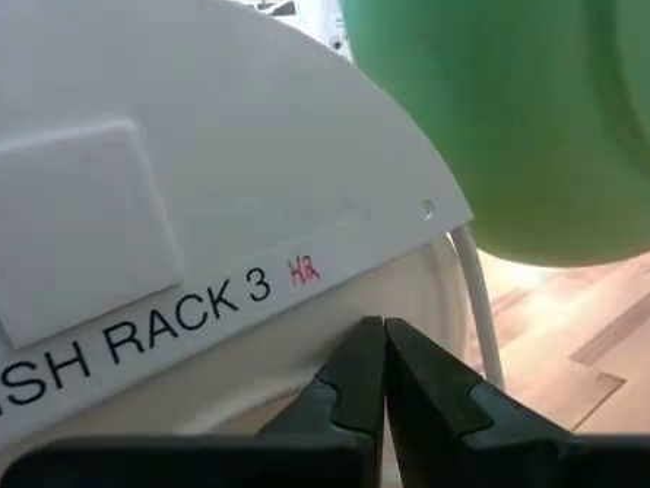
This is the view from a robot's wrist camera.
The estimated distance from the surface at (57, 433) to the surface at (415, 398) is 6 cm.
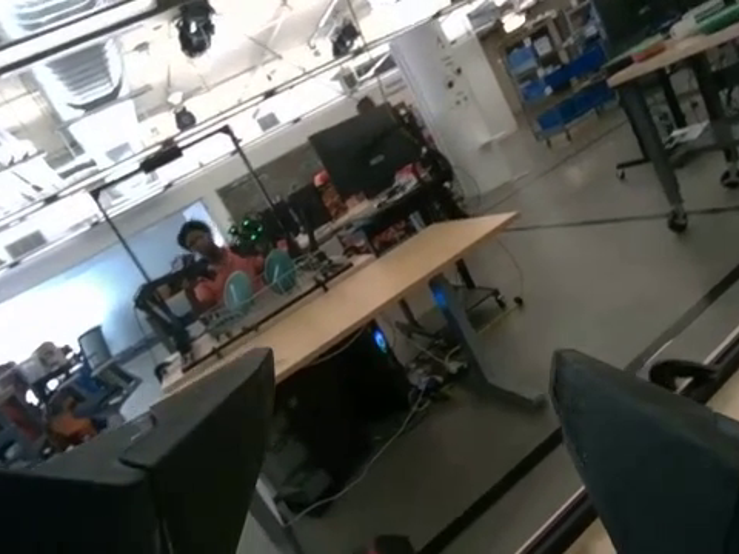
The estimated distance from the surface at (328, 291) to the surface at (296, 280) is 33 cm.
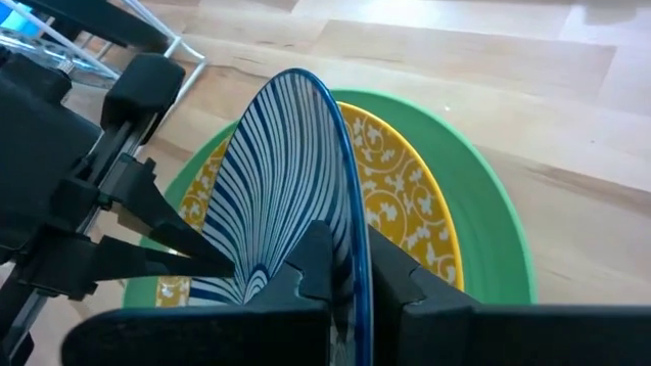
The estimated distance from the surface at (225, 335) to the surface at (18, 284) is 16 cm.
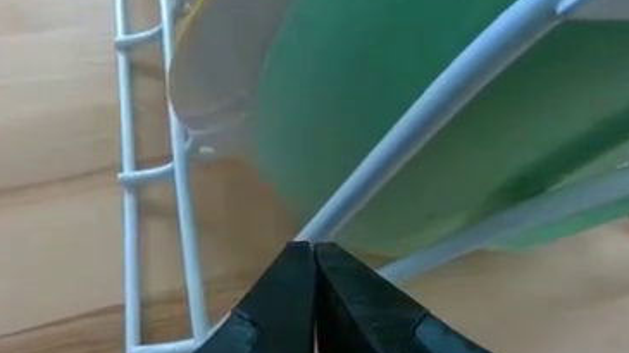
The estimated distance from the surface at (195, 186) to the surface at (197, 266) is 4 cm.
